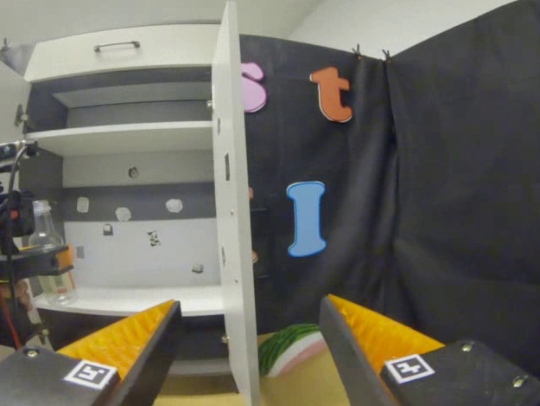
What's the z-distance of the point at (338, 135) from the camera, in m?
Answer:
1.061 meters.
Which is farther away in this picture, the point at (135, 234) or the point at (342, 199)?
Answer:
The point at (342, 199).
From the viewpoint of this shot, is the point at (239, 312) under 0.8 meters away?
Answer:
Yes.
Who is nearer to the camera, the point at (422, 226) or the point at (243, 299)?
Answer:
The point at (243, 299).
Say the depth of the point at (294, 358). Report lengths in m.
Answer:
0.719 meters.
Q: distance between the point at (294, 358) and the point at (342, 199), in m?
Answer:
0.674 meters.
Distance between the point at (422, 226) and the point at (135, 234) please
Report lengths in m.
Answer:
1.058 meters.
